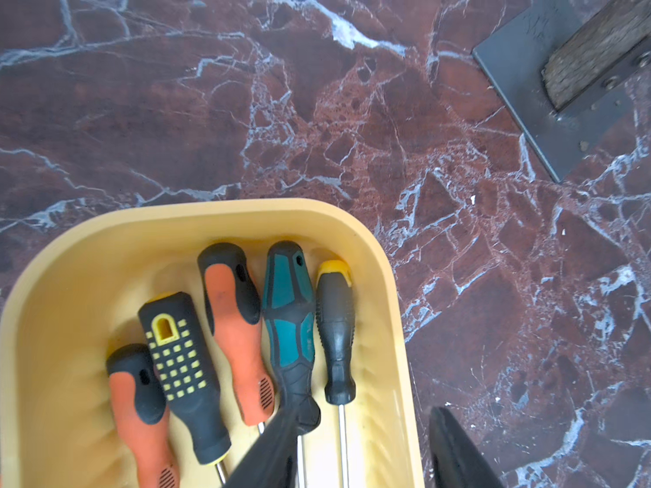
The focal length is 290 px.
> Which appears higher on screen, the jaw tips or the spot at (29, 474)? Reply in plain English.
The jaw tips are higher in the photo.
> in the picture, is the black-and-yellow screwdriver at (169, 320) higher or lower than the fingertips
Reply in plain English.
The black-and-yellow screwdriver at (169, 320) is higher in the picture.
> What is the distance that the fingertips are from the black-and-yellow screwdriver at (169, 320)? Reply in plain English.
The gap is 5 inches.
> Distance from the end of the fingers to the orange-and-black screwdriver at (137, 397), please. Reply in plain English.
5 inches from the fingertips.
